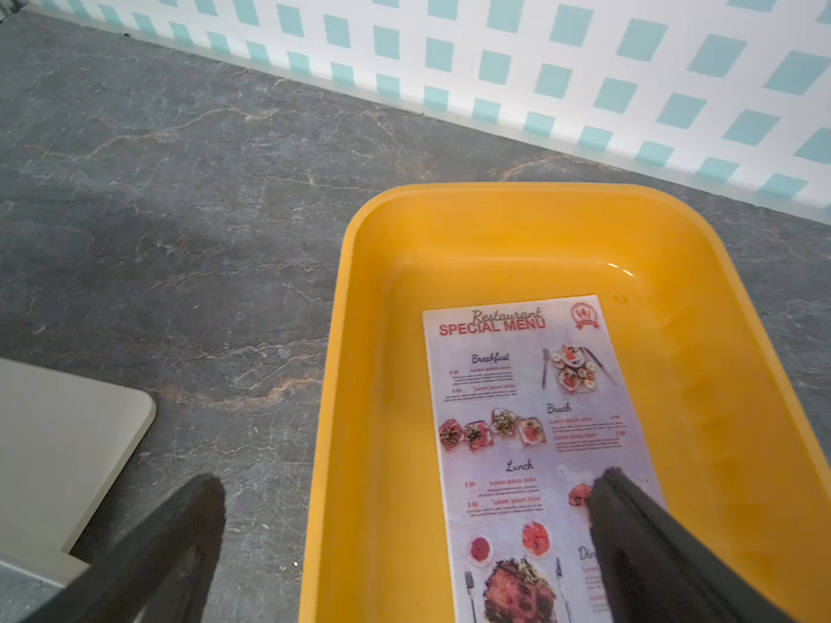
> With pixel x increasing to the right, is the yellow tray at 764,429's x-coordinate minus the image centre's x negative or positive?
positive
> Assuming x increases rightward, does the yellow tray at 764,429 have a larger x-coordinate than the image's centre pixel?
yes
